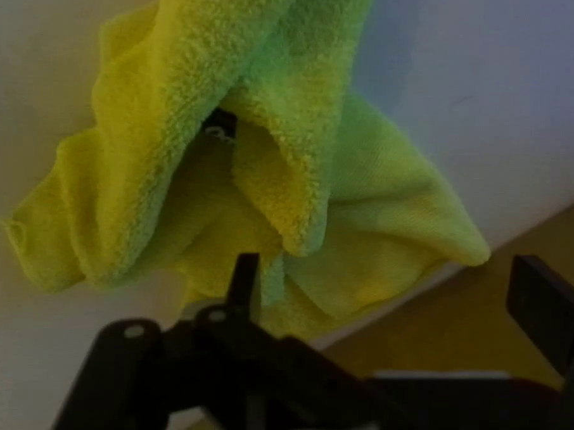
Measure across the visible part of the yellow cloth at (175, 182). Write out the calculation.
True size ~ 20.4 cm
Edges: (14, 249), (366, 103)
Size in pixels = sqrt((366 - 14)**2 + (249 - 103)**2) = 381 px
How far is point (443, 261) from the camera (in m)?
0.281
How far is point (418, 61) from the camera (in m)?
0.231
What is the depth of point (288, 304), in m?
0.302
